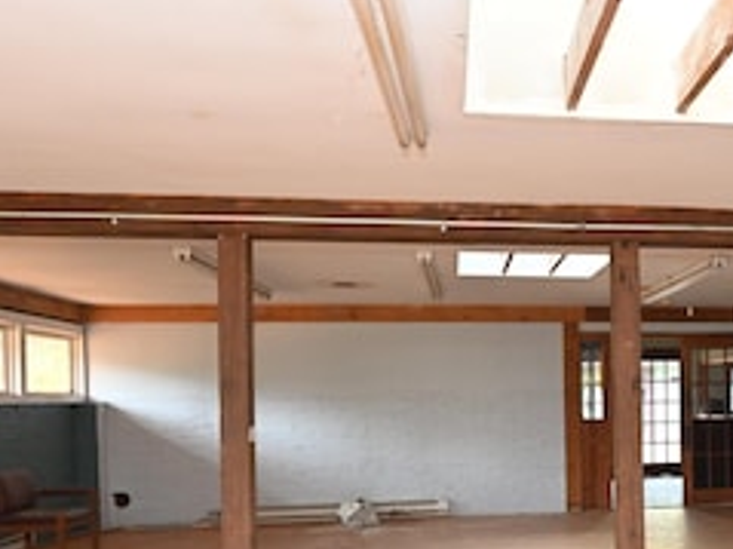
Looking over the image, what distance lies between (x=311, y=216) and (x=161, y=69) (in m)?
1.64

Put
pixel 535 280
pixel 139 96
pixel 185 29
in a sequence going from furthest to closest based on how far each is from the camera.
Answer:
pixel 535 280, pixel 139 96, pixel 185 29

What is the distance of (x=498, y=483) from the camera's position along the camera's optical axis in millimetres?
8810

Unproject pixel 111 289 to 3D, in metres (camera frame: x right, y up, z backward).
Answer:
(-2.11, -0.21, -8.18)

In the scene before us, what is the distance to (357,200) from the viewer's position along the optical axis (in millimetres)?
4460

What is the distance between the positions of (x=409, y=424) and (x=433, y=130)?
6.15 meters

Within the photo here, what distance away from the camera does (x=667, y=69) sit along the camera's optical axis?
294cm

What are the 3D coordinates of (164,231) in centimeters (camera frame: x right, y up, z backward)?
(-95, 18, -467)

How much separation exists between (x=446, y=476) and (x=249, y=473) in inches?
190

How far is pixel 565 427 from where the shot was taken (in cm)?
882

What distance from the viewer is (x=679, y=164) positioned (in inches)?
138

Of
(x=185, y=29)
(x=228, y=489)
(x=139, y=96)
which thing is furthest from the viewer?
(x=228, y=489)

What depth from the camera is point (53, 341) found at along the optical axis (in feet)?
29.6

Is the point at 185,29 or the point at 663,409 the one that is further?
the point at 663,409

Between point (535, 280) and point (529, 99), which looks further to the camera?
point (535, 280)

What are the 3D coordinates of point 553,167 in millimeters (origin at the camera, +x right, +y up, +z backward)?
(843, 474, -3687)

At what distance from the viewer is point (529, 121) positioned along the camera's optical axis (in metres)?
3.06

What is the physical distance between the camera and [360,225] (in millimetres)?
4494

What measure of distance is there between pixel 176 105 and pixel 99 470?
6845 millimetres

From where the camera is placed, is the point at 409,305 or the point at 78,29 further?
the point at 409,305

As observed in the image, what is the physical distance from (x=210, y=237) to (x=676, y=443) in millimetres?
7018

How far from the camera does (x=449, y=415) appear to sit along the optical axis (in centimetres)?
898

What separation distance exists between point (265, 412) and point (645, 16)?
278 inches
